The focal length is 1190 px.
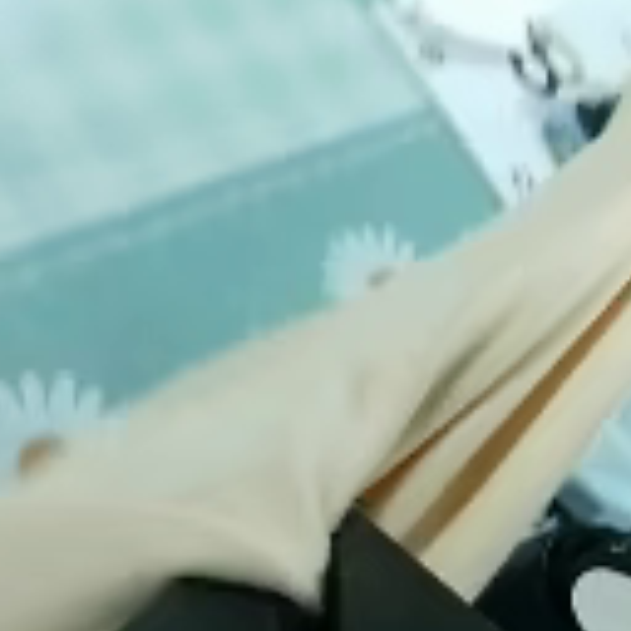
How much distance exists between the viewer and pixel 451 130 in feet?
3.22

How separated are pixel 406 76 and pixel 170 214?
0.30m

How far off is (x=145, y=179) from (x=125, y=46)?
111mm

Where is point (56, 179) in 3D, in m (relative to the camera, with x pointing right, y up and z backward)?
(-0.161, 0.085, -0.744)

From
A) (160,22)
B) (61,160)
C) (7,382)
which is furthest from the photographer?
(160,22)

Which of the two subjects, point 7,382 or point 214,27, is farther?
point 214,27

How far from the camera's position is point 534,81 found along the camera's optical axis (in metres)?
1.07

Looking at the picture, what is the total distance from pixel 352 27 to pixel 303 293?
0.28 m

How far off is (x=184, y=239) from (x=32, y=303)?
4.92 inches

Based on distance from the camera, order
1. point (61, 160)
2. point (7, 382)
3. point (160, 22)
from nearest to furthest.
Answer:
1. point (7, 382)
2. point (61, 160)
3. point (160, 22)

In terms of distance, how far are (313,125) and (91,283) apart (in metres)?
0.26

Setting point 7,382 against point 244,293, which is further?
point 244,293

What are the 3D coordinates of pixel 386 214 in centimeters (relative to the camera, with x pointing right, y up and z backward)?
(5.4, 7.6, -89.5)

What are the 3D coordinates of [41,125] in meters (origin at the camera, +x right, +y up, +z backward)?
(-0.174, 0.121, -0.759)

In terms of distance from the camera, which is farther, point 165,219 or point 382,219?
point 382,219

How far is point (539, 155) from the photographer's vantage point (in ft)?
3.38

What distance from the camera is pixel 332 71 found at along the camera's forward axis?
0.94 meters

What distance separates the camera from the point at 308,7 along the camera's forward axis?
3.151ft

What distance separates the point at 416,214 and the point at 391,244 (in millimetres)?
44

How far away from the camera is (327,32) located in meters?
0.96

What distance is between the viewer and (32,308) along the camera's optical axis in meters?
0.69

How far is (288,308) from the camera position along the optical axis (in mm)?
798

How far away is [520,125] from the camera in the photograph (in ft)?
3.39
